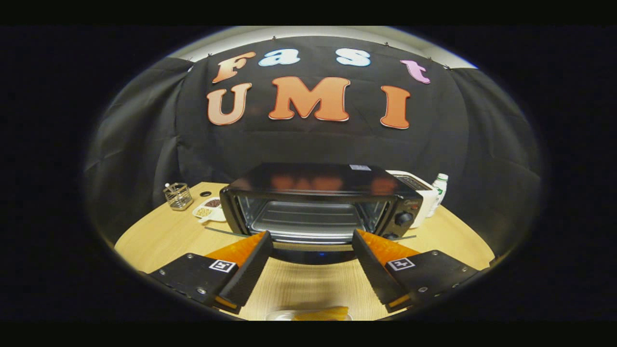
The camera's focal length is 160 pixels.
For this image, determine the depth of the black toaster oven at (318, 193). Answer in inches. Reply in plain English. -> I'd estimate 9.0 inches.
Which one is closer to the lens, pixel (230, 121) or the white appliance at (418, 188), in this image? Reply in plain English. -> The white appliance at (418, 188), by the look of it.
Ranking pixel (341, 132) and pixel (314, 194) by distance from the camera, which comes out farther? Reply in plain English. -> pixel (341, 132)
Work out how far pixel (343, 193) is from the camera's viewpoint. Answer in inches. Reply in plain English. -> About 9.1 inches.
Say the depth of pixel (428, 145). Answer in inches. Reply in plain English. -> Roughly 27.4 inches from the viewpoint.
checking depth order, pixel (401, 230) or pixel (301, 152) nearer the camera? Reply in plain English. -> Pixel (401, 230) is the nearer one.
